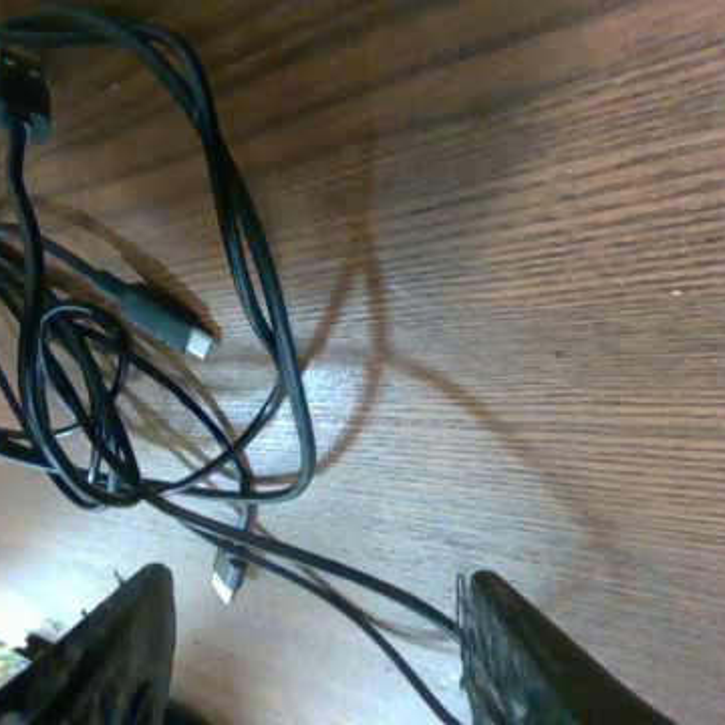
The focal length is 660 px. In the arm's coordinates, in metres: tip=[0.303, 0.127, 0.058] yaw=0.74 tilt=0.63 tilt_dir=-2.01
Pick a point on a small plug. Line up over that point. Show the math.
Small plug: pixel (230, 564)
Where the gripper would land: (504, 363)
Offset right in the image: about -0.090 m
Offset up in the image: about -0.139 m
Image right, in the arm's axes = (cos(yaw), sin(yaw)) = (cos(0.74), sin(0.74)) = (0.738, 0.674)
Image up, in the arm's axes = (-sin(yaw), cos(yaw)) = (-0.674, 0.738)
Move = offset right * image right + offset up * image up = -0.090 * (0.738, 0.674) + (-0.139) * (-0.674, 0.738) = (0.027, -0.163) m
Goal = tip + move = (0.303, 0.127) + (0.027, -0.163) = (0.330, -0.036) m
Distance to move = sqrt(0.027^2 + (-0.163)^2) = 0.165 m
Lined up already (within 0.02 m)? 0.165 >= 0.02, so no
